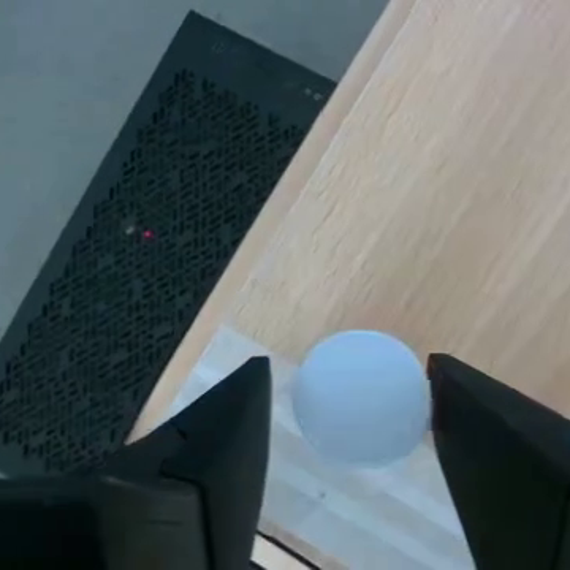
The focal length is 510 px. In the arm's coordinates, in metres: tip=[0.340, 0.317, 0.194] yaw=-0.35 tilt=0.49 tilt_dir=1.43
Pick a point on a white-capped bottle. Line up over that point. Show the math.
White-capped bottle: at (361, 395)
Where the gripper would land: (348, 379)
Error right in the image ≈ 0.003 m
Error up in the image ≈ -0.002 m
Image right, in the arm's axes = (cos(yaw), sin(yaw)) = (cos(-0.35), sin(-0.35)) = (0.939, -0.343)
Image up, in the arm's axes = (-sin(yaw), cos(yaw)) = (0.343, 0.939)
Move = error right * image right + error up * image up = 0.003 * (0.939, -0.343) + (-0.002) * (0.343, 0.939) = (0.002, -0.003) m
New position = tip + move = (0.340, 0.317) + (0.002, -0.003) = (0.342, 0.314) m
Distance to move = sqrt(0.002^2 + (-0.003)^2) = 0.004 m
Lined up before moving (within 0.02 m)? 0.004 < 0.02, so yes
